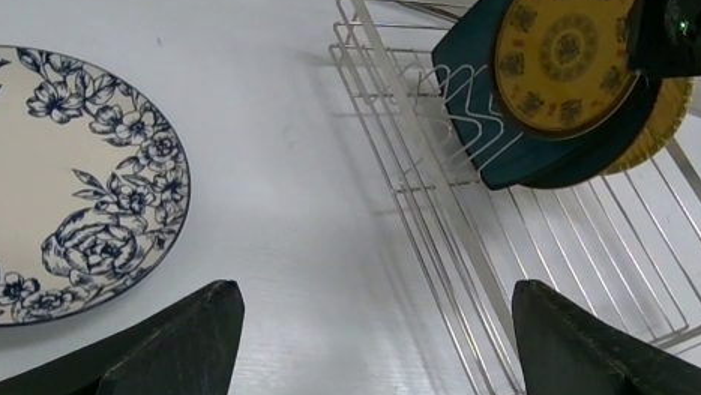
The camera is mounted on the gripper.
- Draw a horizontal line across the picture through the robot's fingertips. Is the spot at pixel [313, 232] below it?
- no
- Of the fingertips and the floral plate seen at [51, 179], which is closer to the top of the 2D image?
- the floral plate seen at [51, 179]
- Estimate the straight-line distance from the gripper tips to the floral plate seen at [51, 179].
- 34.2 cm
